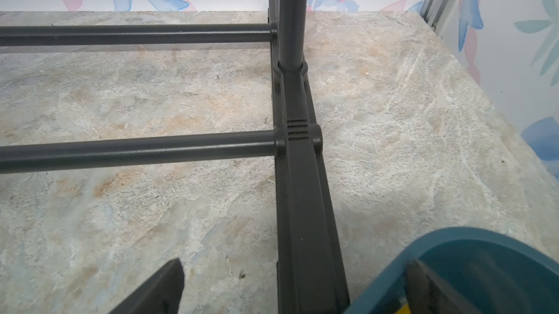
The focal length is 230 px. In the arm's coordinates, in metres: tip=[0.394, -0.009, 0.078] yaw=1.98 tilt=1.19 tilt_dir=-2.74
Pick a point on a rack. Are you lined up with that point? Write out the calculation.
Rack: at (314, 297)
Where the gripper would land, going straight down: (298, 286)
Error right in the image ~ 0.008 m
Error up in the image ~ -0.004 m
Image right, in the arm's axes = (cos(yaw), sin(yaw)) = (cos(1.98), sin(1.98)) = (-0.398, 0.917)
Image up, in the arm's axes = (-sin(yaw), cos(yaw)) = (-0.917, -0.398)
Move = error right * image right + error up * image up = 0.008 * (-0.398, 0.917) + (-0.004) * (-0.917, -0.398) = (0.000, 0.009) m
Target = tip + move = (0.394, -0.009) + (0.000, 0.009) = (0.394, 0.000) m
Length of the move = sqrt(0.000**2 + 0.009**2) = 0.009 m
Lined up (within 0.02 m)? 0.009 < 0.02, so yes
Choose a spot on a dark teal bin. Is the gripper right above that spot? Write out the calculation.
Dark teal bin: at (524, 291)
Where the gripper would land, going straight down: (298, 286)
Error right in the image ~ 0.103 m
Error up in the image ~ -0.001 m
Image right, in the arm's axes = (cos(yaw), sin(yaw)) = (cos(1.98), sin(1.98)) = (-0.398, 0.917)
Image up, in the arm's axes = (-sin(yaw), cos(yaw)) = (-0.917, -0.398)
Move = error right * image right + error up * image up = 0.103 * (-0.398, 0.917) + (-0.001) * (-0.917, -0.398) = (-0.040, 0.095) m
Target = tip + move = (0.394, -0.009) + (-0.040, 0.095) = (0.354, 0.086) m
Length of the move = sqrt((-0.040)**2 + 0.095**2) = 0.103 m
Lined up (within 0.02 m)? 0.103 >= 0.02, so no
